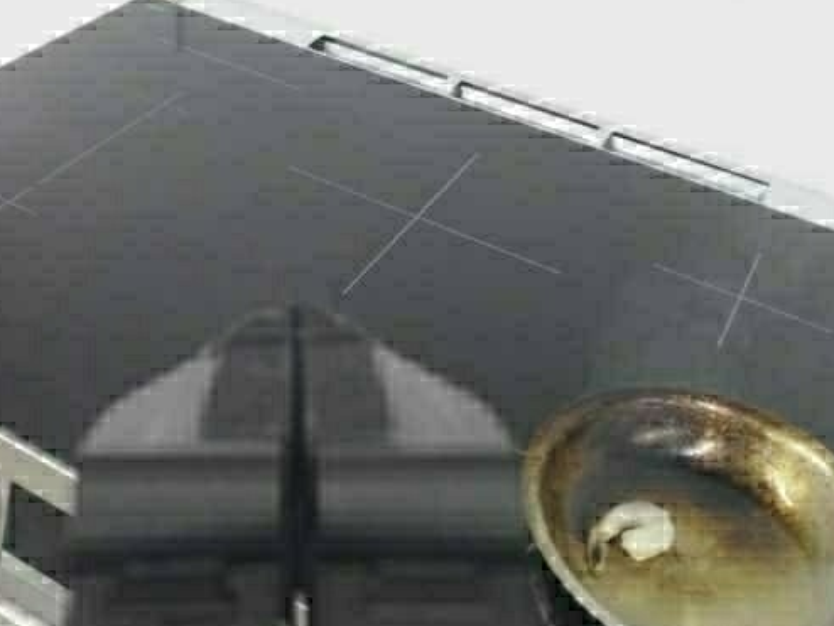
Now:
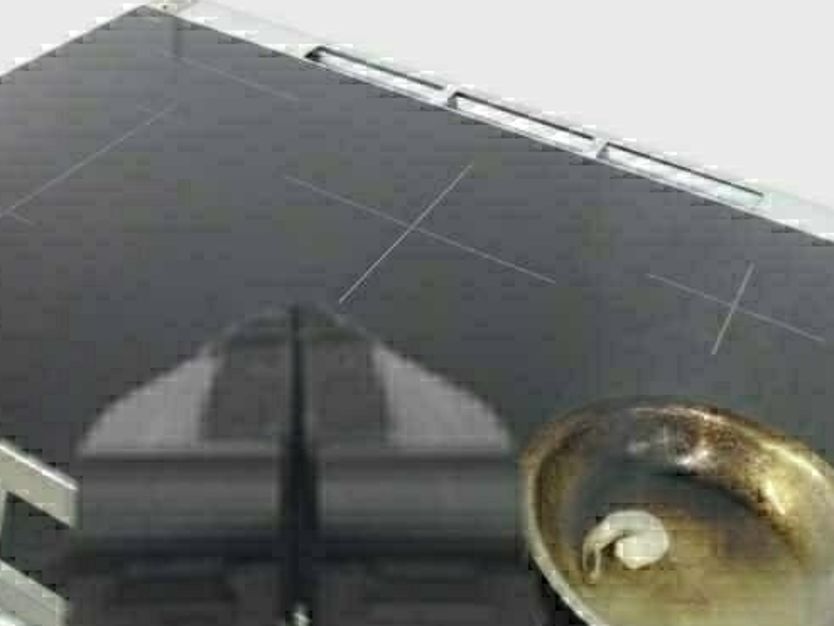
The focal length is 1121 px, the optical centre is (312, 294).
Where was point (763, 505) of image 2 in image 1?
[768, 494]
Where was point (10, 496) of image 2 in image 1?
[12, 484]
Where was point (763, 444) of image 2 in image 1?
[767, 433]
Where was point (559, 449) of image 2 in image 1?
[565, 441]
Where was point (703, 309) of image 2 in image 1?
[707, 300]
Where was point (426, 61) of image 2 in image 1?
[423, 48]
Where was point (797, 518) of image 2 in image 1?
[800, 506]
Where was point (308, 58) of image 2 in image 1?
[310, 46]
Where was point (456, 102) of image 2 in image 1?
[461, 91]
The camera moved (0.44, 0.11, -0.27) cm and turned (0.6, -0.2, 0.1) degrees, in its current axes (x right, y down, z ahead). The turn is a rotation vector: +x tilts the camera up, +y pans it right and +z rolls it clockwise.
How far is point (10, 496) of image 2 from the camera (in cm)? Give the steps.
Same point in image 1: (12, 484)
Lens distortion: small
With the camera's turn undone = (12, 484) rotated by (-0.6, 0.2, -0.1) degrees = (16, 496)
Shift in x = 16 - 10 = 6 px, too small to triangulate
Estimated depth ≈ 63.9 cm
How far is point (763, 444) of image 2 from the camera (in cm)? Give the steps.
Same point in image 1: (767, 433)
Lens distortion: small
With the camera's turn undone = (767, 433) rotated by (-0.6, 0.2, -0.1) degrees = (772, 444)
Shift in x = 772 - 763 = 9 px, too small to triangulate
Estimated depth ≈ 60.1 cm
